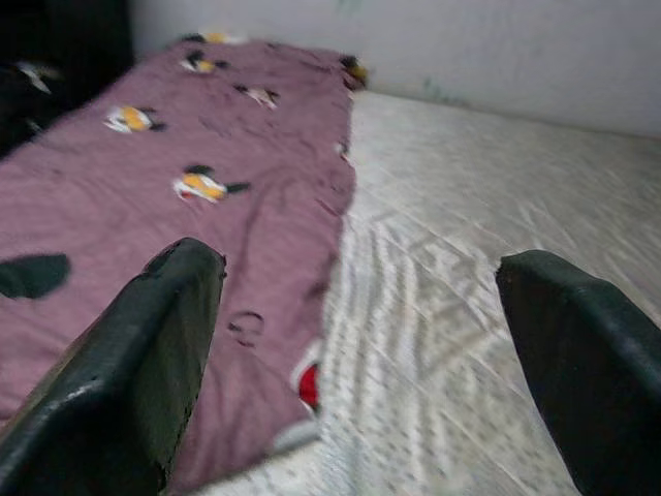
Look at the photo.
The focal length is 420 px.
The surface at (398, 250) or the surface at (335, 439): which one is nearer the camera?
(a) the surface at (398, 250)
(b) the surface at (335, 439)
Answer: b
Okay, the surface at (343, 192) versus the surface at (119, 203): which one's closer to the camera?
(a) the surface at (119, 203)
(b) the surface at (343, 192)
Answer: a
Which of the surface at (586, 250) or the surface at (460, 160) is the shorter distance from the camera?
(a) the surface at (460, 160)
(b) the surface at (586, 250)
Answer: b
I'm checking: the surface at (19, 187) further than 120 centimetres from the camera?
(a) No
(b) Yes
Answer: a
